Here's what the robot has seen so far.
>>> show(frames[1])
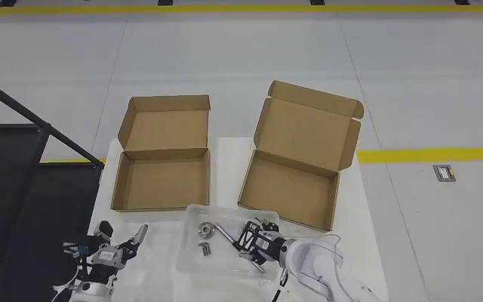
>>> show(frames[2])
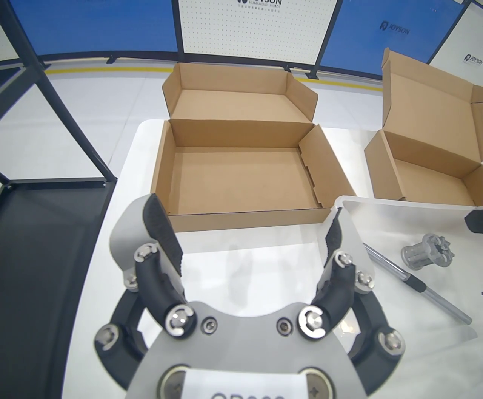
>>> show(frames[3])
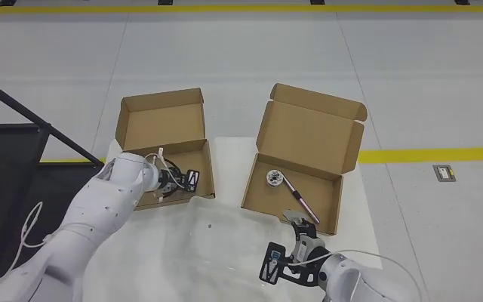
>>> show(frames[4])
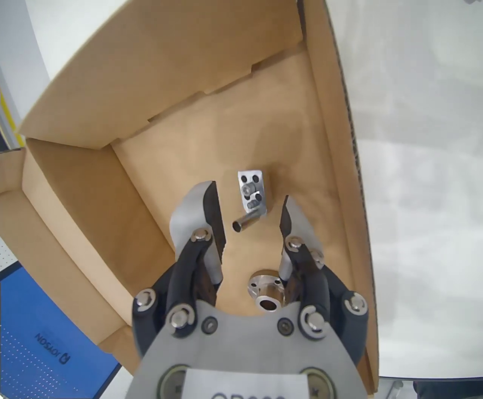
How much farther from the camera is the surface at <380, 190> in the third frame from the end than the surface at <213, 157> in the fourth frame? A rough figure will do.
210 mm.
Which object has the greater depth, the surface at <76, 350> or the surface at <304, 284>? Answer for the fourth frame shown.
The surface at <76, 350>.
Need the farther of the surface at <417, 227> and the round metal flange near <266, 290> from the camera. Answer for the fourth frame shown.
The round metal flange near <266, 290>.
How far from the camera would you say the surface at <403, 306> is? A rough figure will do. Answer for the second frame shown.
Around 273 mm.
